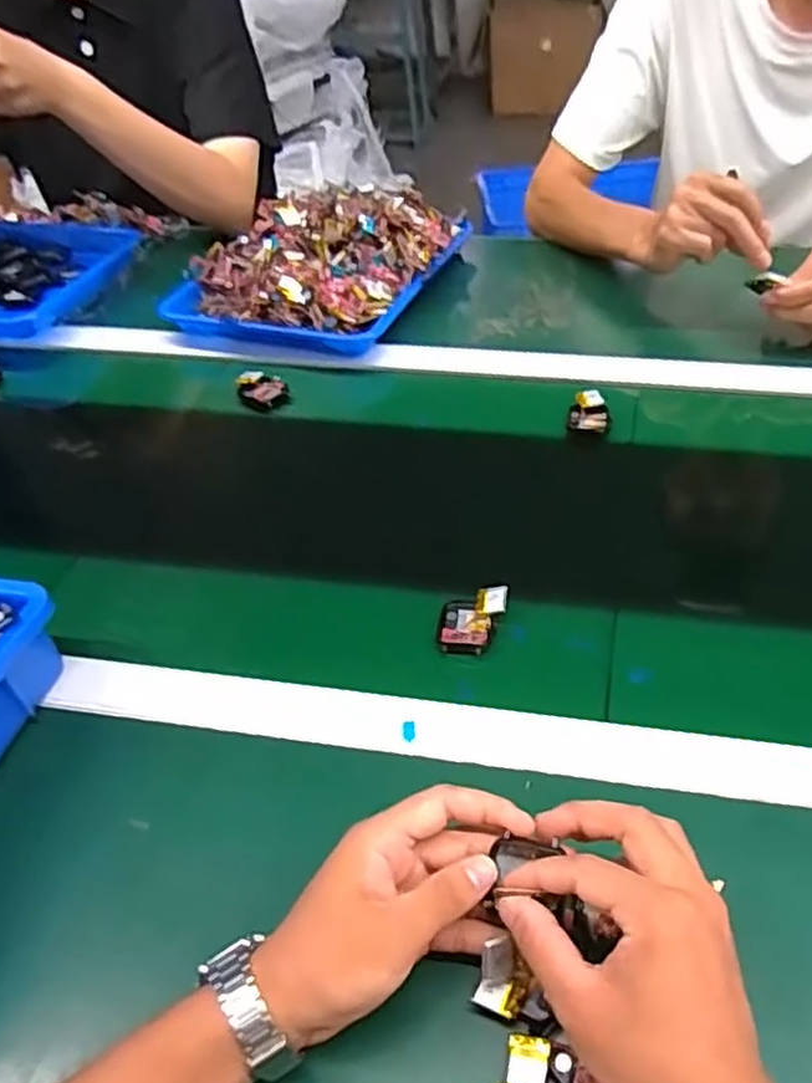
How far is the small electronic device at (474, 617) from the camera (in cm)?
53.3
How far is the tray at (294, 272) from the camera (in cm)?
86.0
